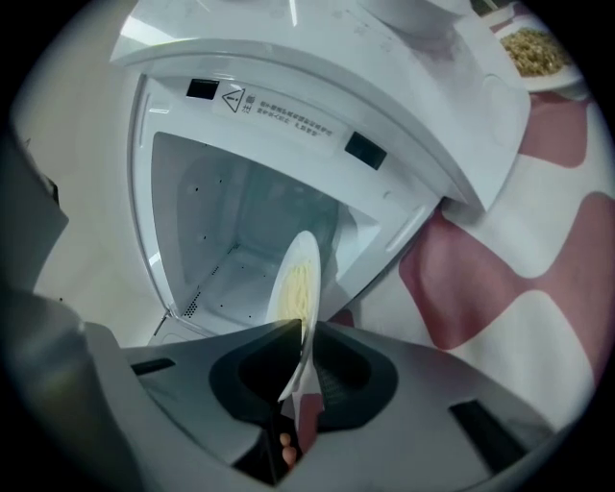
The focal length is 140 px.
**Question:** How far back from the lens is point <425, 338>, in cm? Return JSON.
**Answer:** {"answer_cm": 7.4}

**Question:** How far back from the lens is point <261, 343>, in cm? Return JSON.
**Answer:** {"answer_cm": 6.4}

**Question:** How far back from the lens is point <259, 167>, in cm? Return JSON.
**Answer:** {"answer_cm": 28.9}

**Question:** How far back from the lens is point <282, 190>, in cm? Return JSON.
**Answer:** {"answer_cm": 32.0}

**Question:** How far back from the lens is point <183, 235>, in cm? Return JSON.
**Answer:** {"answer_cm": 14.1}

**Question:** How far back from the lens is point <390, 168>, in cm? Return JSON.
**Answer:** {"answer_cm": 6.1}

